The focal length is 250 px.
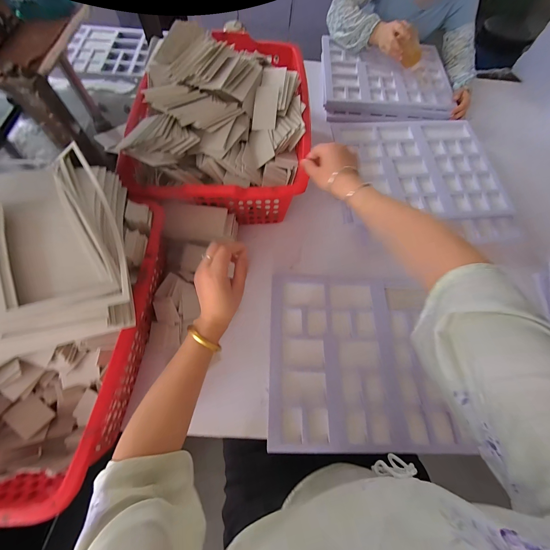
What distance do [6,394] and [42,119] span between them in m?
0.406

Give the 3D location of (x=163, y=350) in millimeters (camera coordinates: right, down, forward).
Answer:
(-227, 154, 505)

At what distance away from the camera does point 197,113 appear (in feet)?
1.672

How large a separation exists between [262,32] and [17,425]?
7.358 ft

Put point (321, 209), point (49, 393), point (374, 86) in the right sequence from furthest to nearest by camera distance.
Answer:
point (374, 86) → point (321, 209) → point (49, 393)

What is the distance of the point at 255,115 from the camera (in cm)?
55.6

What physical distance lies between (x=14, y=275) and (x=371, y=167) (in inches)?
29.83

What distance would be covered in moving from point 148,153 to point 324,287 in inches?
18.10

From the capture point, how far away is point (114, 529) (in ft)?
0.736

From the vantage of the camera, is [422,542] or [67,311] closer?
[422,542]

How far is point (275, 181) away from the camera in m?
0.571

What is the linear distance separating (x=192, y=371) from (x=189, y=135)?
439 millimetres

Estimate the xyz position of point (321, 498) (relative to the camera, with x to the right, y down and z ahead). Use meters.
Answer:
(0.053, 0.254, 0.282)

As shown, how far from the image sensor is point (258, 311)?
553mm

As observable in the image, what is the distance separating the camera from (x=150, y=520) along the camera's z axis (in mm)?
241

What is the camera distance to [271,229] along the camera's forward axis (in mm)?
632

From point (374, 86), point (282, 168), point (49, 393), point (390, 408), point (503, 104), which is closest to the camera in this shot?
point (49, 393)

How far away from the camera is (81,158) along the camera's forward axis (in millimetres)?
387

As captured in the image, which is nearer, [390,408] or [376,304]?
[390,408]

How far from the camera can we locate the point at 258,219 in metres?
0.627

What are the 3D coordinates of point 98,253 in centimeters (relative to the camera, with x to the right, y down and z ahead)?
(-24.3, -3.0, 34.1)

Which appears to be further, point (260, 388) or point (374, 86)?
point (374, 86)

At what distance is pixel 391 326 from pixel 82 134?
689mm
